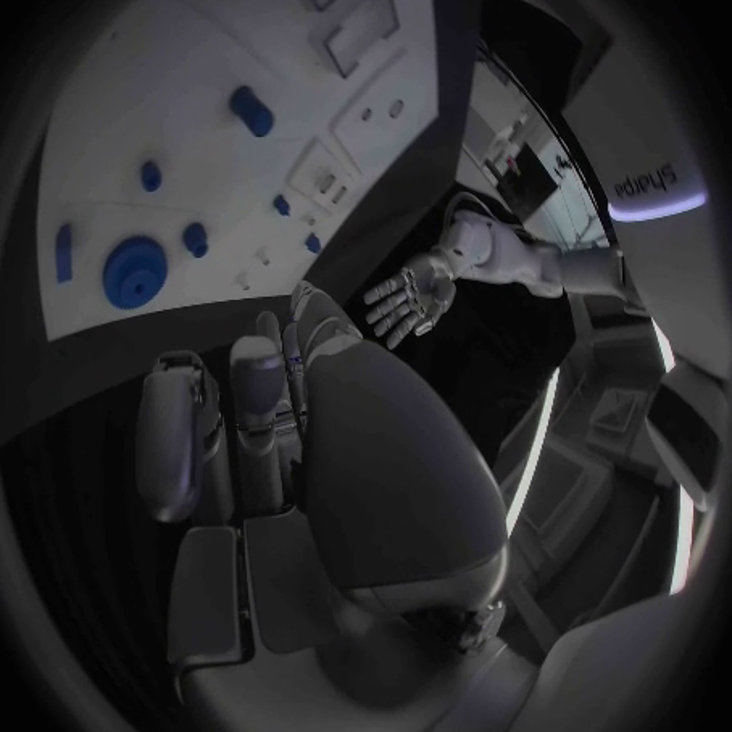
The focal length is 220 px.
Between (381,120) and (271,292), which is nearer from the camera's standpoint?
(381,120)

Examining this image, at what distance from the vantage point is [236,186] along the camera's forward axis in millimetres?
143

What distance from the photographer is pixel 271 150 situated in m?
0.14

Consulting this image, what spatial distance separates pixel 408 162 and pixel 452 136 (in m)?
0.13

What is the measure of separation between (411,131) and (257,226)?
0.24 m

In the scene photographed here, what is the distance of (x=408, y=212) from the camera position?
0.51 metres

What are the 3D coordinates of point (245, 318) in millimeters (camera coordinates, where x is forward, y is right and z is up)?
(327, -202, 64)

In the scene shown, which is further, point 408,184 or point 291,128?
point 408,184

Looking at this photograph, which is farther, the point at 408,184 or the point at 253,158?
the point at 408,184

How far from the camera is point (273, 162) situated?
0.503 ft

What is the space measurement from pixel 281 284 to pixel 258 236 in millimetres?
127

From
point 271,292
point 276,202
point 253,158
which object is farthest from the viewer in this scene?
point 271,292

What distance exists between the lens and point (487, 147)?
1134 mm

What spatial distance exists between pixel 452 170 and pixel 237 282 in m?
0.58

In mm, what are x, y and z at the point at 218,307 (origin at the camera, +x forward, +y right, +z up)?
(245, -197, 63)

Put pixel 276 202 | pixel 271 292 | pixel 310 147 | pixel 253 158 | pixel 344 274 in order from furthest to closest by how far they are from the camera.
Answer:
pixel 344 274
pixel 271 292
pixel 276 202
pixel 310 147
pixel 253 158

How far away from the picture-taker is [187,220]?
0.413ft

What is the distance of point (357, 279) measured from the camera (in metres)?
0.65

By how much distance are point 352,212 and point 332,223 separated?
0.04 m

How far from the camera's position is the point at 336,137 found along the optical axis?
179mm

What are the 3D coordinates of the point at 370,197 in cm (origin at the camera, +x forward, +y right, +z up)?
(33.3, 0.9, 23.4)

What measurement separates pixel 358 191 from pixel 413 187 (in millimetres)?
204

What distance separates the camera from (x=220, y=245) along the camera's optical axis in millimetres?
177
